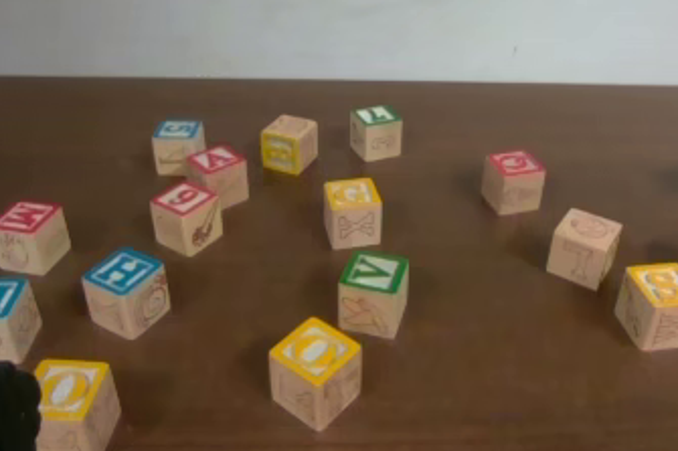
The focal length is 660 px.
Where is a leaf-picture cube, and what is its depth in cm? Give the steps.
Position in the image: (124, 284)
Edge pixels: (92, 319), (162, 267)
Apparent span = sqrt((162 - 92)^2 + (319 - 267)^2) = 87 px
Real span: about 4.6 cm
Depth = focal length * real span / apparent span = 660 * 4.6 / 87 = 34.9 cm
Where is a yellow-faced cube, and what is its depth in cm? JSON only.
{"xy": [79, 407], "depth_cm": 26.3}
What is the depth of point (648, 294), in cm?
32.9
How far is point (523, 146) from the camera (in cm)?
52.1
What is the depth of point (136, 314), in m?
0.336
